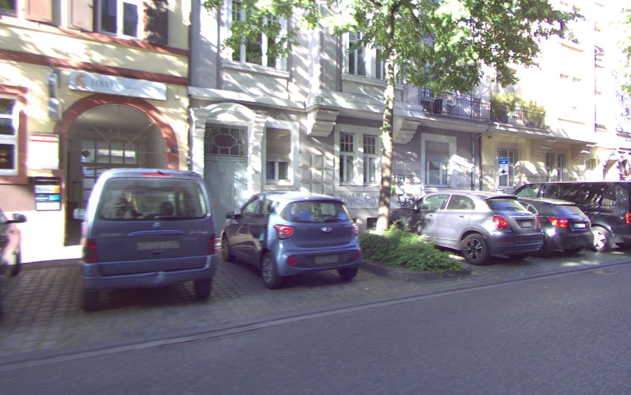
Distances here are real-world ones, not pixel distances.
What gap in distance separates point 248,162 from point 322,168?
2.69m

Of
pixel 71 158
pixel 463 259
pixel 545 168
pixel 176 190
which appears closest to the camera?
pixel 176 190

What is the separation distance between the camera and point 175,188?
5294mm

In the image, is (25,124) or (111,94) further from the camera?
(111,94)

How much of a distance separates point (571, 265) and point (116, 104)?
1351cm

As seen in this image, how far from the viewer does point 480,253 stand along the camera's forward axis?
8513 millimetres

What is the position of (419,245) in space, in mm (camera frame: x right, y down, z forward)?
(2068, 923, 7774)

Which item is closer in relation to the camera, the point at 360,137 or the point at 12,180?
the point at 12,180

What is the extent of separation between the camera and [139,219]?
506cm

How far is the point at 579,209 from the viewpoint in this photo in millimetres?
10088

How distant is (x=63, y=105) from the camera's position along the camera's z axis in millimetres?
10036

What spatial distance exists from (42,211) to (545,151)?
2229cm

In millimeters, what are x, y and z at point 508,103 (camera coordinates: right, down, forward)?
(8863, -4177, 17788)

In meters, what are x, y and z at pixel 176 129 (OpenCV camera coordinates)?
(-4.02, -1.89, 11.42)

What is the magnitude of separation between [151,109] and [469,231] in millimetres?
8908

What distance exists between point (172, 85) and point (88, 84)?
2.08 m

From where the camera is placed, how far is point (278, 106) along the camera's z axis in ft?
42.5

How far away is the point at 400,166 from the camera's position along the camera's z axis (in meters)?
15.6

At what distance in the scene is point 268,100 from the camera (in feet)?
41.5

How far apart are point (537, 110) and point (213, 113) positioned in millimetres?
15903

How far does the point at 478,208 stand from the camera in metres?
8.66

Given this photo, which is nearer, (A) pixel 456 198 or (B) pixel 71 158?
(A) pixel 456 198

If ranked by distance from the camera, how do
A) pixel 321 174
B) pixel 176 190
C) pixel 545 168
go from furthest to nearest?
1. pixel 545 168
2. pixel 321 174
3. pixel 176 190
